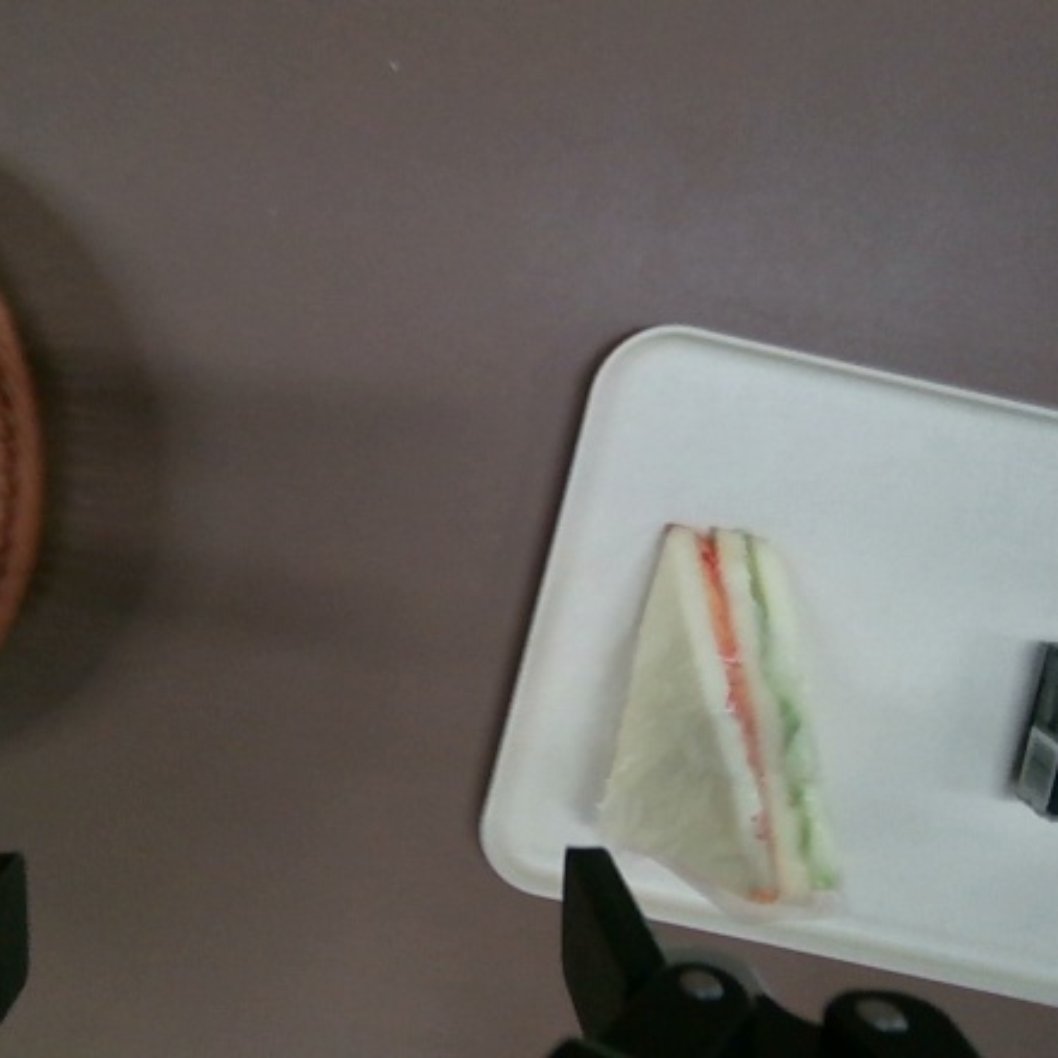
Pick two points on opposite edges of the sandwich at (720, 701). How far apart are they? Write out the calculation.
Real size: about 16.1 cm
Edges: (720, 530), (720, 893)
Size in the image = 893 - 530 = 363 px
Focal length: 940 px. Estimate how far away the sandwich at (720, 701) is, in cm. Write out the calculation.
Depth = focal length * real size / size in the image = 940 * 16.1 / 363 = 41.7 cm
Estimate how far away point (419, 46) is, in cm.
37.8
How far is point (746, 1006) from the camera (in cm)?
10.0
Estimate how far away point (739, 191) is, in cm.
38.3
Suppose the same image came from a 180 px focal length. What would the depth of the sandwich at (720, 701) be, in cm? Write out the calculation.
Depth = focal length * real size / size in the image = 180 * 16.1 / 363 = 8.0 cm
